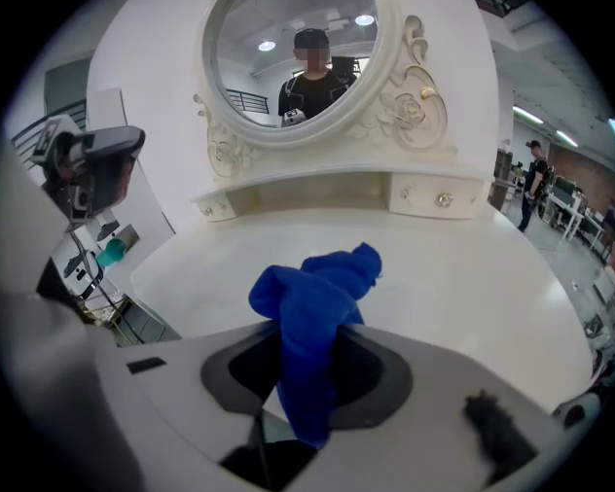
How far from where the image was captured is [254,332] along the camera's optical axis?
3.06 inches

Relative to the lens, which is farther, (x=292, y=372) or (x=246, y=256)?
(x=246, y=256)

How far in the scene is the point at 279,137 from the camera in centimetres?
30.8

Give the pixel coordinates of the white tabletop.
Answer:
(464, 281)

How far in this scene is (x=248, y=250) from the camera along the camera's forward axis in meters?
0.24

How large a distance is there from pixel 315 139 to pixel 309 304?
1.137ft

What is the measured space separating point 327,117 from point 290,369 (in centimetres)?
39.6

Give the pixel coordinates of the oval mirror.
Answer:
[300, 67]

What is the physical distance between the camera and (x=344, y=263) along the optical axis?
0.10 m

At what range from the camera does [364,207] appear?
0.28 meters

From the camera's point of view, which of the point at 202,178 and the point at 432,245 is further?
the point at 202,178

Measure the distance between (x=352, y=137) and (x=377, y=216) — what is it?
0.612 feet

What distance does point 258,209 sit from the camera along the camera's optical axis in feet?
1.33

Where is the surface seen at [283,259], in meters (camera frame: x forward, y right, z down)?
(0.207, -0.034, 0.019)

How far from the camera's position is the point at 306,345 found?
7.8 centimetres

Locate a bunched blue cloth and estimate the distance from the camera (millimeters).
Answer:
(314, 299), 87 millimeters

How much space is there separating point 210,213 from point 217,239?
0.487 feet

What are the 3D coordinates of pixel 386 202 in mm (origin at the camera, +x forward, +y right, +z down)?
(254, 151, -83)

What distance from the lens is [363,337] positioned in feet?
0.23

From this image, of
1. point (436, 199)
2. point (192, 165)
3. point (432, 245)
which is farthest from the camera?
point (192, 165)
